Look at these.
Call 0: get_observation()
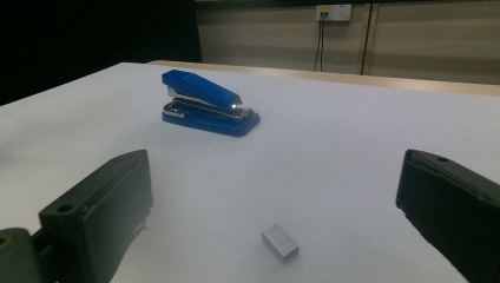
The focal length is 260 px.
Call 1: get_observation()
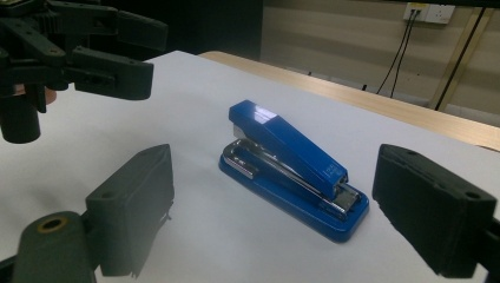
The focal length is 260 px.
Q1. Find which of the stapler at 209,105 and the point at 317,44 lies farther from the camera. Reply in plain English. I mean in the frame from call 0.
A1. Probably the point at 317,44.

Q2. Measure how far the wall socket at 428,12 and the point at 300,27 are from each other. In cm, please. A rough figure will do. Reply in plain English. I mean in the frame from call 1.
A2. It's about 59 cm.

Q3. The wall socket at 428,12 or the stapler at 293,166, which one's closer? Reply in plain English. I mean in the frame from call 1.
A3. the stapler

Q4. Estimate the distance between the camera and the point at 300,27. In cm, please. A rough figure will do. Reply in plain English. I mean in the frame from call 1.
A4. Looks like 141 cm.

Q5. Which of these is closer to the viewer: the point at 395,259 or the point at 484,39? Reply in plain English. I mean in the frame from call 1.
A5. That's the point at 395,259.

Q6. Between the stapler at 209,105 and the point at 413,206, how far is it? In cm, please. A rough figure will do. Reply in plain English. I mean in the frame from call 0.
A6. Close to 26 cm.

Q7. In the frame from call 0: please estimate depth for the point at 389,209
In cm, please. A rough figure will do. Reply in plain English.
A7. I'd say 19 cm.

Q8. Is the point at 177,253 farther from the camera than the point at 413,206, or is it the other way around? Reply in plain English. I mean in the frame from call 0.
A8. The more distant is the point at 177,253.

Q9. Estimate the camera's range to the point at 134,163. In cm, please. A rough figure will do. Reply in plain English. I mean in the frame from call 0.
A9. 8 cm.

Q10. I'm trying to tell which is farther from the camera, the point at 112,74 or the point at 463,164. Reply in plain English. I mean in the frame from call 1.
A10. The more distant is the point at 463,164.

